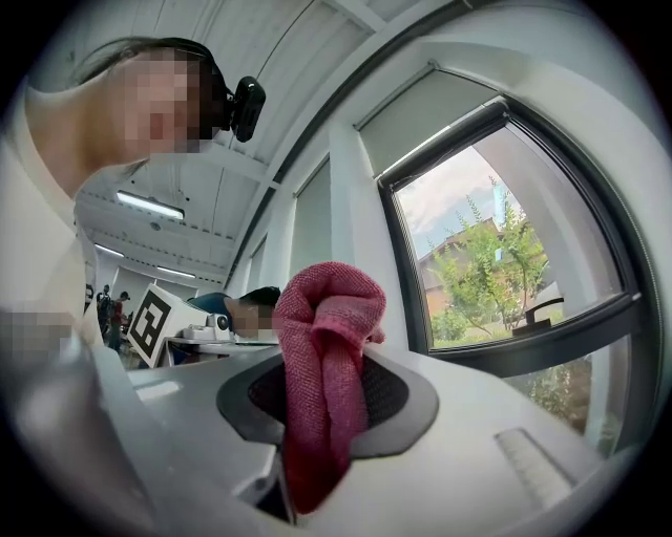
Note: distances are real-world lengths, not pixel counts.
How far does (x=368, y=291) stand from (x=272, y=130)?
1.87m

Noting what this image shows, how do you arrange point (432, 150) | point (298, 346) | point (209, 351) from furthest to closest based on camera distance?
1. point (432, 150)
2. point (209, 351)
3. point (298, 346)

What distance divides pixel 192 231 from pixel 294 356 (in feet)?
11.87

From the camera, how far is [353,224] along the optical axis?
456 millimetres

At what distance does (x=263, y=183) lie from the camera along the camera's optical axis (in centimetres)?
158.4

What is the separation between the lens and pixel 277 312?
0.08m

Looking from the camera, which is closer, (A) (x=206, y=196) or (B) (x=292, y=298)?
(B) (x=292, y=298)

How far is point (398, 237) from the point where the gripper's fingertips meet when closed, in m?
0.61

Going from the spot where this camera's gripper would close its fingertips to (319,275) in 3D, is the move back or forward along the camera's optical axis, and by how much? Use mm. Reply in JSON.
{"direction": "back", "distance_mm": 23}

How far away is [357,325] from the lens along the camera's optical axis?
0.07 meters

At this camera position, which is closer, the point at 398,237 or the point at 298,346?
the point at 298,346

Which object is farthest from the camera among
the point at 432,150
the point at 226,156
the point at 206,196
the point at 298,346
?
the point at 206,196

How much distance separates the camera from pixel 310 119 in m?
1.02

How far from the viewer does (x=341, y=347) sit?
0.236ft

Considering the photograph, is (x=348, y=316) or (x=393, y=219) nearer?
(x=348, y=316)

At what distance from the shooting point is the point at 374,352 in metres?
0.08

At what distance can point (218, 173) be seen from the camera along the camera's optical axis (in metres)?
1.54

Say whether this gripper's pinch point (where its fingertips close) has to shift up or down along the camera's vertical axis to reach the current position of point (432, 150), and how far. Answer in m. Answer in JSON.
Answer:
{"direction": "up", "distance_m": 0.571}

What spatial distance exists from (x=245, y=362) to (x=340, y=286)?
6.3 centimetres

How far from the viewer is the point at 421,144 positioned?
1.849ft

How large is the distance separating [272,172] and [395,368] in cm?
189.1

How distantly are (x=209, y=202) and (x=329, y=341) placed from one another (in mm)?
2831

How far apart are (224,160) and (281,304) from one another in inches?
77.82

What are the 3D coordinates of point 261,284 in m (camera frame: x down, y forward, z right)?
(0.152, 1.210, -0.596)

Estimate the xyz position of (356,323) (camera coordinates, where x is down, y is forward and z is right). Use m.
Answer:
(0.027, 0.072, 0.010)

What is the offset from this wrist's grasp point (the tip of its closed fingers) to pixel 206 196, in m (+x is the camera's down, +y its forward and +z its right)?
(-1.060, 1.706, -1.866)

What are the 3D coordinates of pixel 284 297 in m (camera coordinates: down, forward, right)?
(0.016, 0.079, -0.027)
